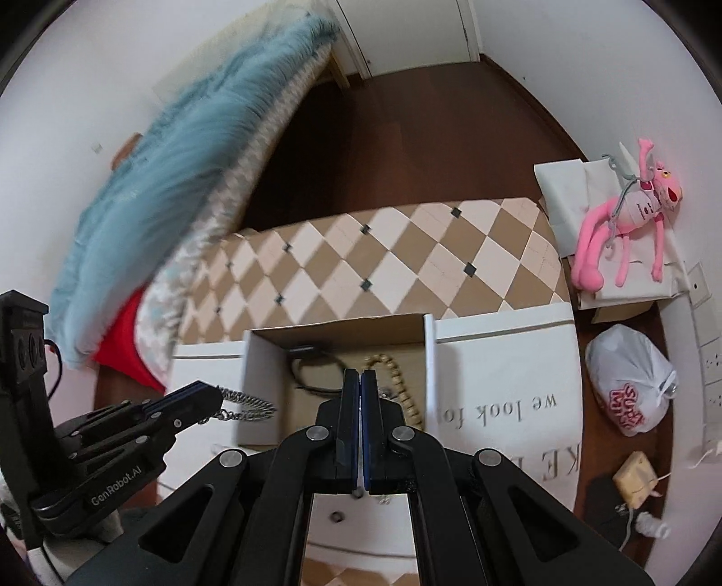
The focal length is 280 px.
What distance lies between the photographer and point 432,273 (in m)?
0.30

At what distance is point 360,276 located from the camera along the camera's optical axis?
0.33 meters

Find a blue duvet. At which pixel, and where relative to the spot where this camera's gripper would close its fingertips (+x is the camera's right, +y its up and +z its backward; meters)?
(180,180), offset (-0.374, 0.301, -0.322)

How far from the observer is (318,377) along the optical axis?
29.5 cm

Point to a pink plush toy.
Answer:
(627, 221)

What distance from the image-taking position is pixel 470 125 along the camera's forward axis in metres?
1.03

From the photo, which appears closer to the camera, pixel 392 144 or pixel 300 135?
pixel 392 144

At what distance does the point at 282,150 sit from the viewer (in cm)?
142.7

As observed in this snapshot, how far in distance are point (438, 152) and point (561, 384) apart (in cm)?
109.1

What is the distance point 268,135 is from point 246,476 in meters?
0.90

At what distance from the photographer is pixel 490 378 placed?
9.32 inches

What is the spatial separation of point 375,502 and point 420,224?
1.047ft

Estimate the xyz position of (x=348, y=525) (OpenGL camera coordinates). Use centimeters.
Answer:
(-1.0, -22.3, -21.8)

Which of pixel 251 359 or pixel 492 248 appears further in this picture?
pixel 492 248

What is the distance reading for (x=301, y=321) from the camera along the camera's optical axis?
0.34m

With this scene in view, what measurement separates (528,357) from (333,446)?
0.23m

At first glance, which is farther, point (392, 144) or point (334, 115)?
point (334, 115)

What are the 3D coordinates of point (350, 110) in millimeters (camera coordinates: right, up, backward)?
(-48, 1212, -1407)

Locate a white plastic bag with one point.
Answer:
(632, 383)

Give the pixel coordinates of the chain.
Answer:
(243,403)

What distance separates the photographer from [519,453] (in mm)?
198
